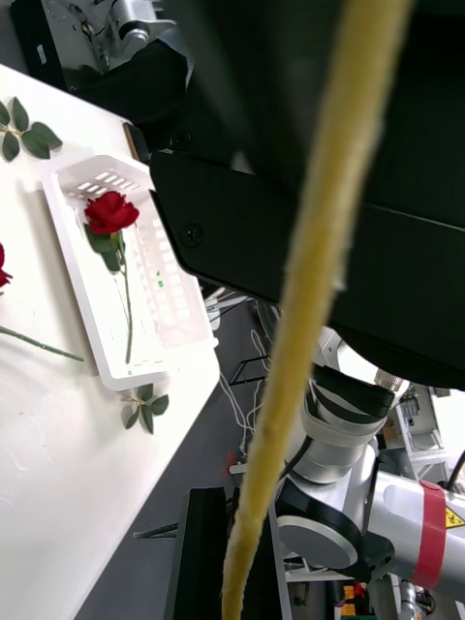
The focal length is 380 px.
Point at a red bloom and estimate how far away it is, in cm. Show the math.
Location: (110, 211)
Opposite edges: (89, 220), (132, 204)
Span in the image = √((132 - 89)² + (220 - 204)²) = 46 px
Physical span ≈ 7.9 cm
Distance = focal length × physical span / span in the image = 380 × 7.9 / 46 = 65.3 cm
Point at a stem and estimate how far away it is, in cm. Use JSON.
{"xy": [70, 356], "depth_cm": 51.6}
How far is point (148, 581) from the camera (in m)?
1.69
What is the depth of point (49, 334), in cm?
53.2
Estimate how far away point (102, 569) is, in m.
0.51
